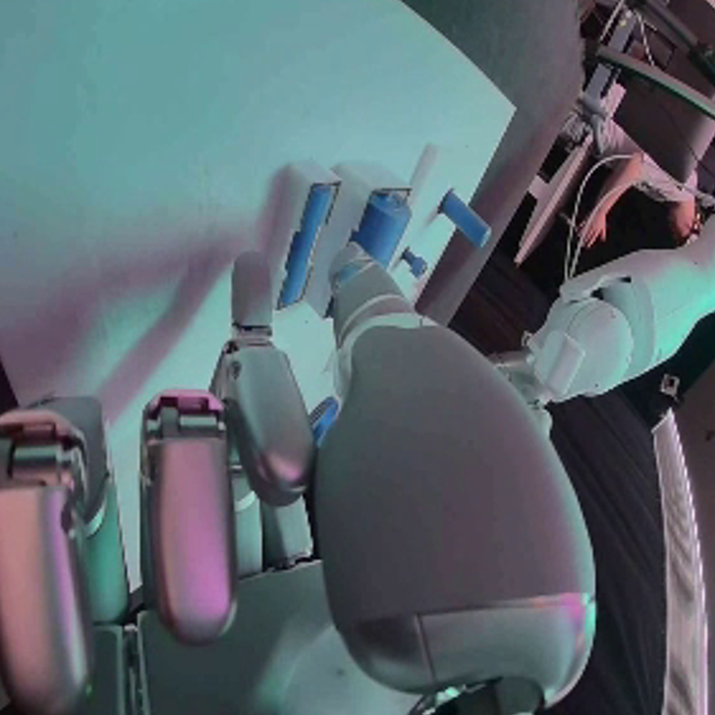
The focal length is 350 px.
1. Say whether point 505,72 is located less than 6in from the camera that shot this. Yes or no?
no
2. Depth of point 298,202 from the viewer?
Depth: 5.1in.
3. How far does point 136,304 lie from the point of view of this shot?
It's 4.1in away.
